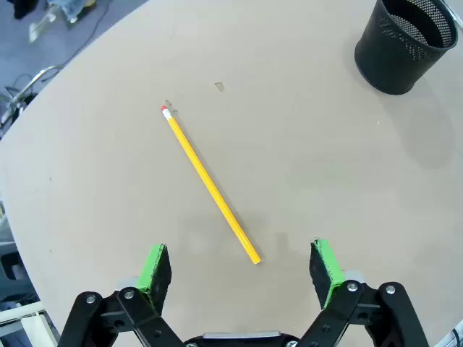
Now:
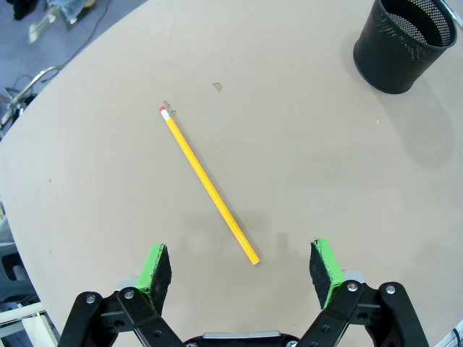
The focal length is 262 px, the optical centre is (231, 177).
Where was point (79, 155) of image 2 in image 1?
[80, 155]
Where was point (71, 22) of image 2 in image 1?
[72, 21]
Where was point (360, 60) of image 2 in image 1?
[361, 61]
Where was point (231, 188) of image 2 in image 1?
[232, 188]
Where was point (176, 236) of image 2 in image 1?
[177, 236]
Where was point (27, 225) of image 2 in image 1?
[26, 224]
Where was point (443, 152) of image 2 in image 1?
[444, 153]
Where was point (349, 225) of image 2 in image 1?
[350, 226]
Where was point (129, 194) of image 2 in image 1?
[130, 194]
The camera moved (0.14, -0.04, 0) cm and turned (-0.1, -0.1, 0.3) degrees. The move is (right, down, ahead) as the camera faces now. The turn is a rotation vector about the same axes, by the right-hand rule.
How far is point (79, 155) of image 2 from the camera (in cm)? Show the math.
In image 1: (80, 155)
Lens distortion: too large to triangulate
Estimated depth ≈ 28.4 cm
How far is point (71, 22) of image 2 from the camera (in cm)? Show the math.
In image 1: (72, 21)
Lens distortion: too large to triangulate
Estimated depth ≈ 139.6 cm
